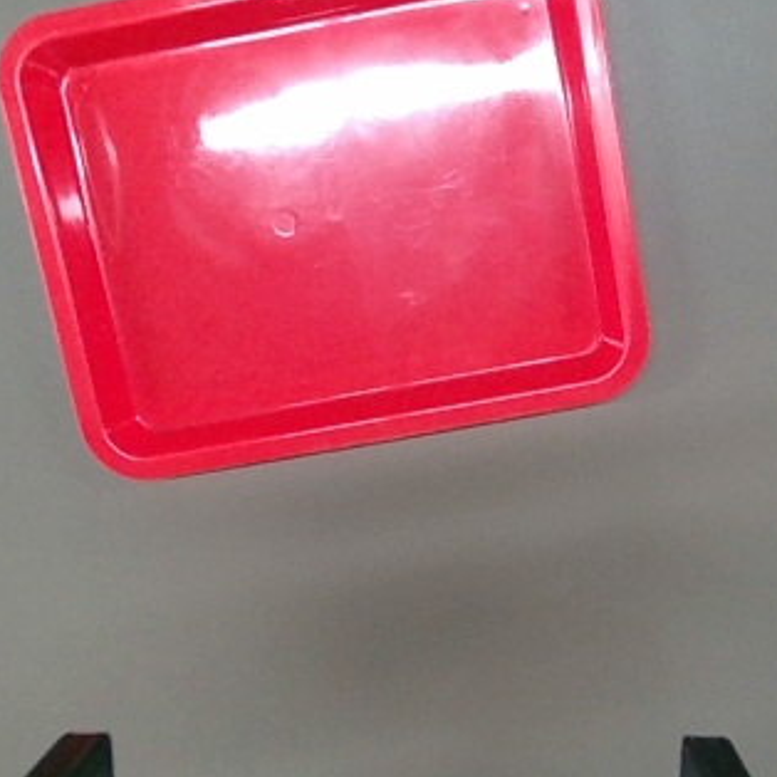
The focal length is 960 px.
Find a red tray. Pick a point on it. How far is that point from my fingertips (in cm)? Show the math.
Where the fingertips would meet: at (400, 757), depth: about 16.4 cm
Red tray: at (330, 191), depth: about 55.6 cm
Forward = object depth - fingertip depth = 55.6 - 16.4 = 39.2 cm
Right of the fingertips: about -6.5 cm
Down from the fingertips: about -18.0 cm
Total distance = sqrt(forward^2 + right^2 + down^2) = sqrt(39.2^2 + (-6.5)^2 + (-18.0)^2) = 43.6 cm
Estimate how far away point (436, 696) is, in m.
0.614
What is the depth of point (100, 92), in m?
0.547
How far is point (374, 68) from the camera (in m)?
0.544
